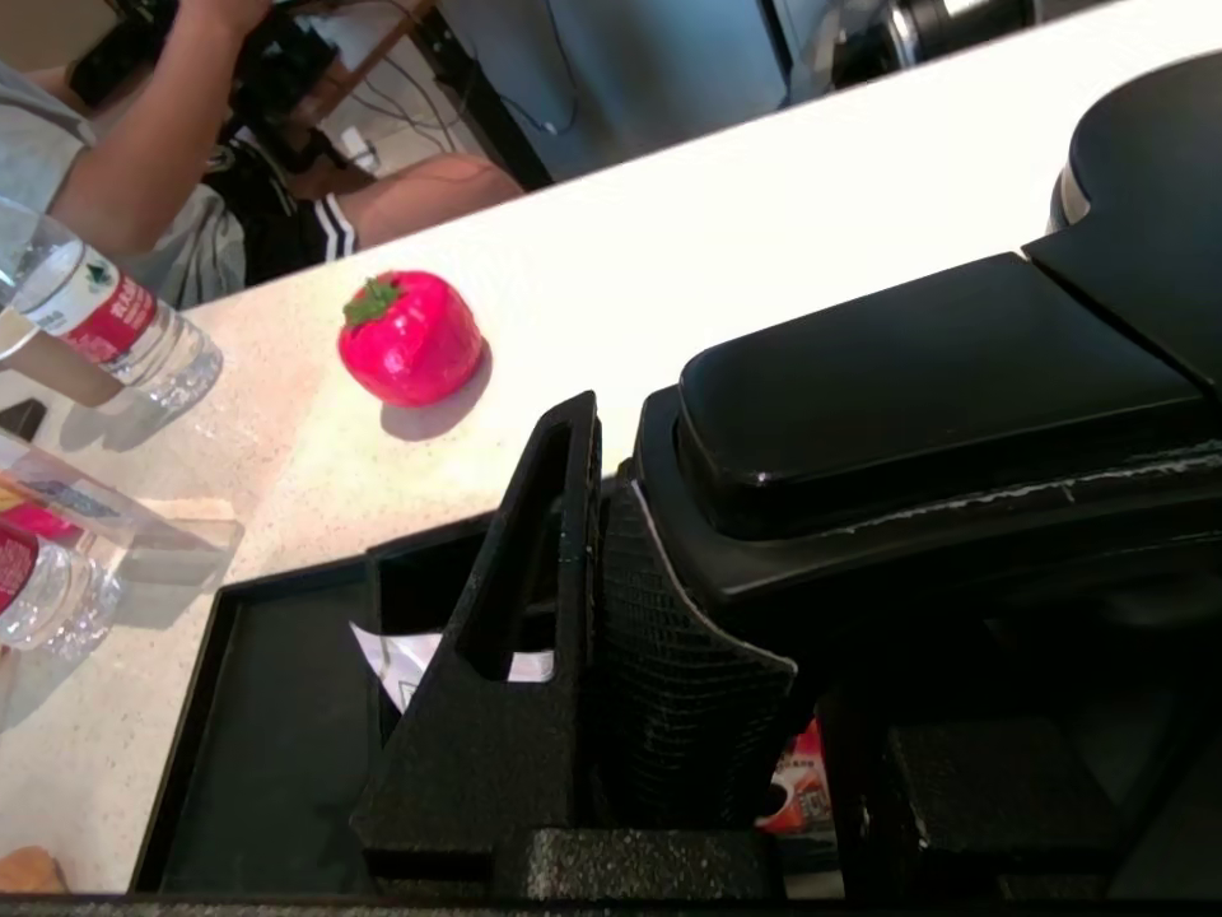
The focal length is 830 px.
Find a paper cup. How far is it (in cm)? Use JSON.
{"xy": [19, 345], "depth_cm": 58.6}
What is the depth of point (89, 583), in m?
0.512
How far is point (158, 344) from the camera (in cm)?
58.4
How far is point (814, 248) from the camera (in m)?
0.410
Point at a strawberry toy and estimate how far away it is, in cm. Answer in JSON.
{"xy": [410, 339], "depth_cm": 43.8}
